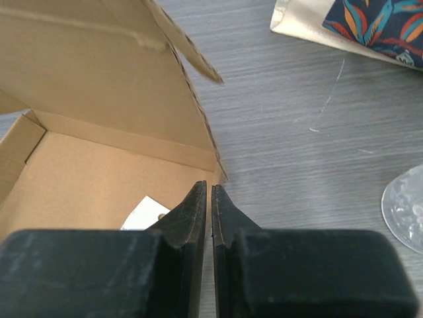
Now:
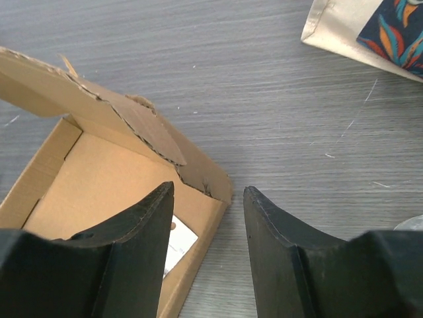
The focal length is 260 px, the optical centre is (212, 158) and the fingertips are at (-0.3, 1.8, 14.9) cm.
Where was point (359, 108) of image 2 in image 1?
[333, 85]
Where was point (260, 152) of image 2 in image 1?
[246, 133]
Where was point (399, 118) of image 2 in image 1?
[370, 92]
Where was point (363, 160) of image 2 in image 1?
[345, 131]
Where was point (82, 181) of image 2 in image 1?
[50, 185]
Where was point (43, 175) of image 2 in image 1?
[0, 181]
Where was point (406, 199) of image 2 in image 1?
[390, 161]
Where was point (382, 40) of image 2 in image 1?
[347, 21]
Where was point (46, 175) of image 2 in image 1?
[4, 181]
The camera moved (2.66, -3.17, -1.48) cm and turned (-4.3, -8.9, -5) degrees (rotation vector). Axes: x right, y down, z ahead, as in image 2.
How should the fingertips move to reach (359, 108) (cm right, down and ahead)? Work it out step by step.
In image 1: (333, 85)
Lens distortion: small
Corrected for the turn = (333, 85) rotated by (4.3, 8.9, 5) degrees = (398, 69)
Disparity in x = 398 - 359 = 39 px
Pixels from centre = 398 - 212 = 186 px
Depth = (focal length * move right - pixels from centre * move ahead) / disparity = (260 * 2.66 - 186 * (-1.48)) / 39 = (691.6 - (-275.28)) / 39 = 966.88 / 39 = 24.8 cm
Right of the camera ~ 14.2 cm
Down from the camera ~ -4.9 cm
Offset = (right, down, depth) - fingertips = (14.2, -4.9, 24.8) - (-0.3, 1.8, 14.9) = (14.5, -6.7, 9.9) cm
Would the fingertips close on that exact spot? no
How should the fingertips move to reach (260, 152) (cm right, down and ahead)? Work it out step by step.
In image 1: (246, 133)
Lens distortion: small
Corrected for the turn = (246, 133) rotated by (4.3, 8.9, 5) degrees = (292, 117)
Disparity in y = 117 - 152 = -35 px
Pixels from centre = 117 - 158 = -41 px
Depth = (focal length * move down - pixels from centre * move ahead) / disparity = (260 * (-3.17) - (-41) * (-1.48)) / (-35) = (-824.2 - 60.68) / (-35) = -884.88 / (-35) = 25.3 cm
Right of the camera = (x - centre x) * depth / focal length = (260 - 212) * 25.3 / 260 = 4.7 cm
Down from the camera = (y - centre y) * depth / focal length = (152 - 158) * 25.3 / 260 = -0.6 cm
Offset = (right, down, depth) - fingertips = (4.7, -0.6, 25.3) - (-0.3, 1.8, 14.9) = (5.0, -2.4, 10.4) cm
Would the fingertips close on that exact spot? no
